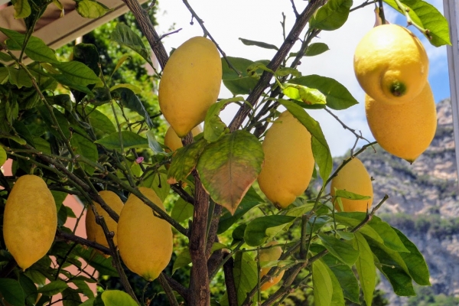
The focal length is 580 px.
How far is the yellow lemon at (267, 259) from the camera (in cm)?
74.2
